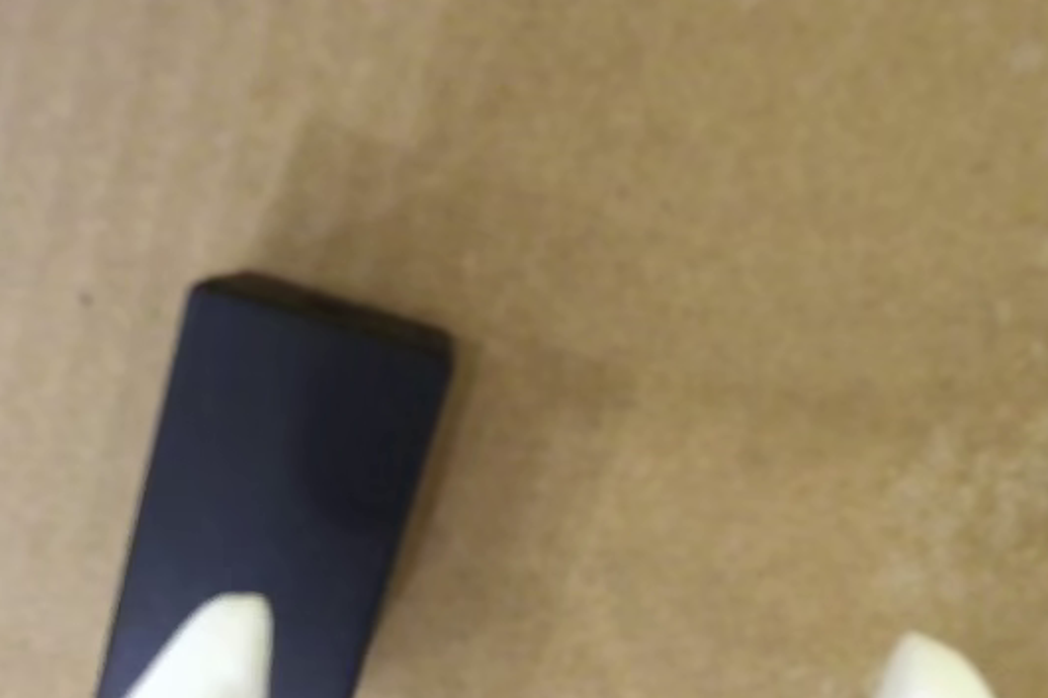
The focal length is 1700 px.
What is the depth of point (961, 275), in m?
0.138
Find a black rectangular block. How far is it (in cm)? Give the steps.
Location: (303, 398)
Edge pixels: (145, 486), (395, 552)
Apparent size = √((395 − 145)² + (552 − 486)²) = 259 px
Physical size ≈ 1.9 cm
Distance from the camera = focal length × physical size / apparent size = 1700 × 1.9 / 259 = 12.5 cm
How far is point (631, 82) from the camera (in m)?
0.135
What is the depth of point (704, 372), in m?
0.141
